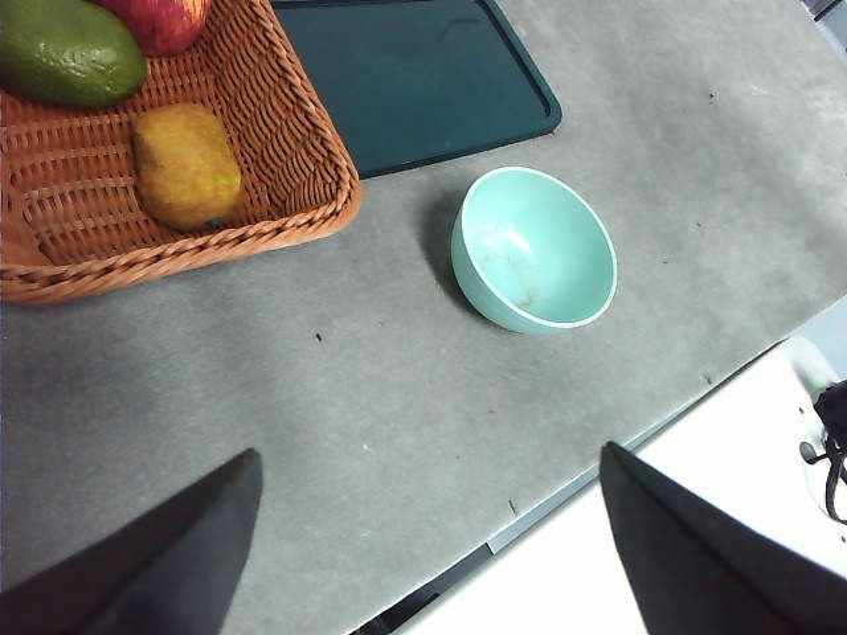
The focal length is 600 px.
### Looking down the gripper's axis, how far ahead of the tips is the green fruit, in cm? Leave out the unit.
23.4

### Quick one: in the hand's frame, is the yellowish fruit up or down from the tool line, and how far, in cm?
up: 3.5

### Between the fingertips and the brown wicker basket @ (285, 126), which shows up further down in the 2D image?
the fingertips

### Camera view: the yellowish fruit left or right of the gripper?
left

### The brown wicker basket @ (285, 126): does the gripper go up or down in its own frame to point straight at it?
up

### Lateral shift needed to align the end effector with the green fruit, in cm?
left: 19.1

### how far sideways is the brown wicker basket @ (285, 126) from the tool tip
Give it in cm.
left: 9.1

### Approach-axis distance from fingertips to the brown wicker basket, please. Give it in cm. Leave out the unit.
27.7

